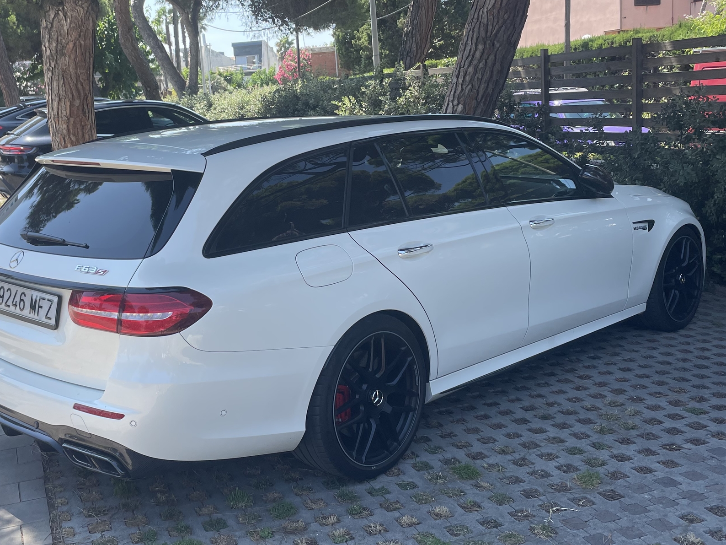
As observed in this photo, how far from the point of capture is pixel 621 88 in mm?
8613

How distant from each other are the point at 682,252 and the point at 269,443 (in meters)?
3.61

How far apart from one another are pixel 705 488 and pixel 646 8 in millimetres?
41754

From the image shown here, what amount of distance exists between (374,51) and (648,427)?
1404 cm

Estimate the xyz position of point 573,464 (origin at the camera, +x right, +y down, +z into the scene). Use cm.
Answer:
(99, 90, 414)

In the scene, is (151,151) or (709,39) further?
(709,39)

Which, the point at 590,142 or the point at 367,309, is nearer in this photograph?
the point at 367,309

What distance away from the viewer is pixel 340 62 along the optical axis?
1661 inches

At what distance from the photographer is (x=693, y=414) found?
15.3 feet

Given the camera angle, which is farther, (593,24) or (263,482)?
(593,24)

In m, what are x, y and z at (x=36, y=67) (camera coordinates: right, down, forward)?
(-13.94, -8.72, 35.08)

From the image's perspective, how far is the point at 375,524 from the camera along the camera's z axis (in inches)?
144

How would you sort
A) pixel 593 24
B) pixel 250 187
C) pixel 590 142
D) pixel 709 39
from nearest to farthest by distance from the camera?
pixel 250 187, pixel 709 39, pixel 590 142, pixel 593 24

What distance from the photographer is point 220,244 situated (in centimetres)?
340

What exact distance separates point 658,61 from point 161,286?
21.0ft

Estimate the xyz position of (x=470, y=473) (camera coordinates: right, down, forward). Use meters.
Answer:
(0.50, 0.94, 4.07)

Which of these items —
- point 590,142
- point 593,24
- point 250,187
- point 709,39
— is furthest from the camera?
point 593,24

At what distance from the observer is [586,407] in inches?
190

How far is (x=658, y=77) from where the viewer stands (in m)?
8.11

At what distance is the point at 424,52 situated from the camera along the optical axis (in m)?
12.5

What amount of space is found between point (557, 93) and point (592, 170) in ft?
14.8

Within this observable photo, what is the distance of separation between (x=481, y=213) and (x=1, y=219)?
244 cm

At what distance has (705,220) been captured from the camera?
719 cm
